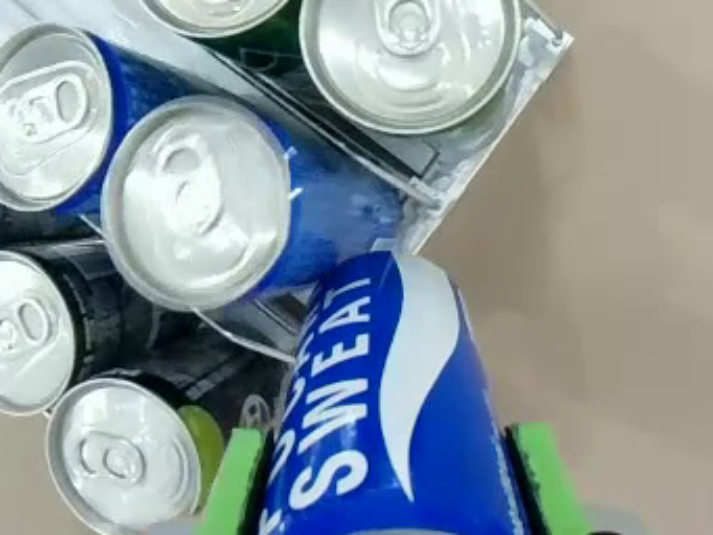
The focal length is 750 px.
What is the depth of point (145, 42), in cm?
32.5
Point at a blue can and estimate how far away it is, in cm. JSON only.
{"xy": [381, 452], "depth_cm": 11.8}
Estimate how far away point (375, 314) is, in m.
0.169
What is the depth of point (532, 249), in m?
0.312
